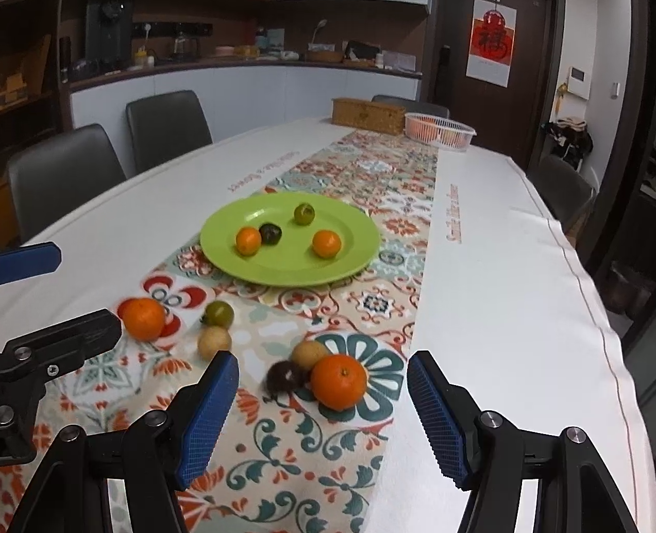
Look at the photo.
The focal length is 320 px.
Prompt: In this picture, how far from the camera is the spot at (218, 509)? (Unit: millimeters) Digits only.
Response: 145

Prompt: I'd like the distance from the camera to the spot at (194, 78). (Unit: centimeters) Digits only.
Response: 115.9

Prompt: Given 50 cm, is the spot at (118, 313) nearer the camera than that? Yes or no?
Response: yes

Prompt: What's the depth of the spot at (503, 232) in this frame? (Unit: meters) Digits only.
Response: 0.484

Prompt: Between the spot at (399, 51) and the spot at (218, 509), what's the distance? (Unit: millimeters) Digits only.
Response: 2407

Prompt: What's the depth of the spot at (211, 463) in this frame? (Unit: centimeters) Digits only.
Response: 17.0

